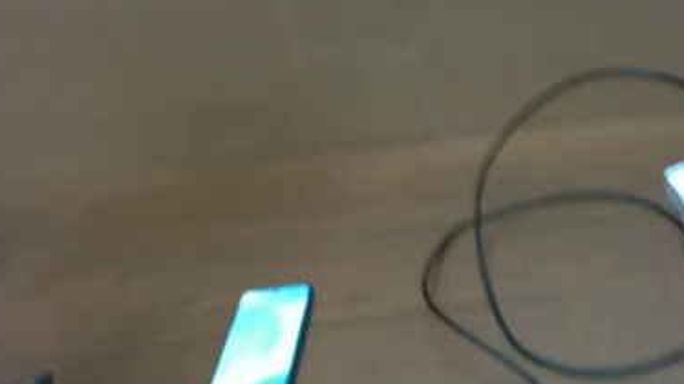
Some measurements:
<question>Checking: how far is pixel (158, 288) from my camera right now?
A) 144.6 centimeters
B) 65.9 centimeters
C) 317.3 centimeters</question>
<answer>B</answer>
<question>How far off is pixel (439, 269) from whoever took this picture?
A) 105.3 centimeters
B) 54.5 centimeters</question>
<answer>B</answer>
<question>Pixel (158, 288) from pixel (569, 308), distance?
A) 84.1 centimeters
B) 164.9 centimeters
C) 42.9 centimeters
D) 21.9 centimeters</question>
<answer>C</answer>
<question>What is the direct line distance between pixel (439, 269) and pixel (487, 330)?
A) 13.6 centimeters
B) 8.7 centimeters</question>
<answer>B</answer>
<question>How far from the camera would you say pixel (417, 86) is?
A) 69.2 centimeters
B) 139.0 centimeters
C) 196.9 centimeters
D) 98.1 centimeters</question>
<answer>A</answer>
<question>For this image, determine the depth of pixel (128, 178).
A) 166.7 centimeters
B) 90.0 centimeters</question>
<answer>B</answer>
